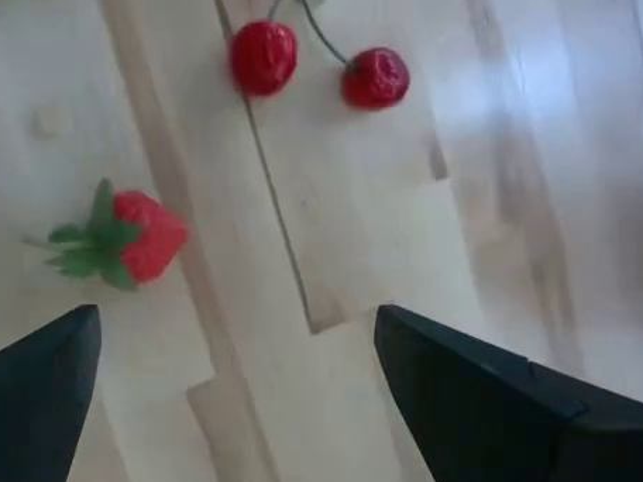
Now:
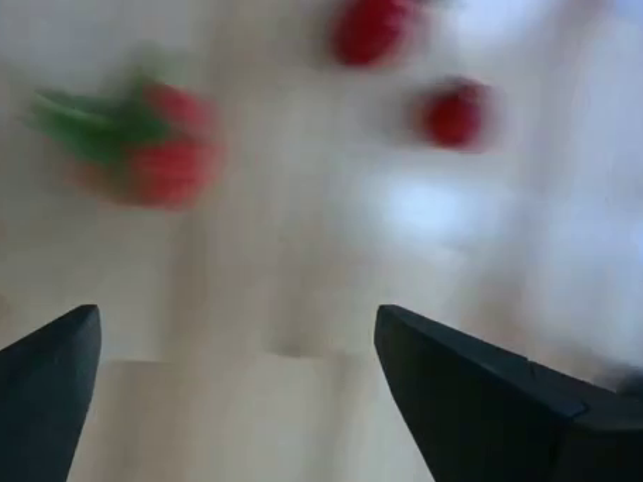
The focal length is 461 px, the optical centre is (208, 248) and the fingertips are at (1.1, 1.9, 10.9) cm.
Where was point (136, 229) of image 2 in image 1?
[154, 296]
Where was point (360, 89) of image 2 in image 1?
[284, 105]
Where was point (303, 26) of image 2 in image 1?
[212, 72]
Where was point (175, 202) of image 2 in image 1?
[160, 271]
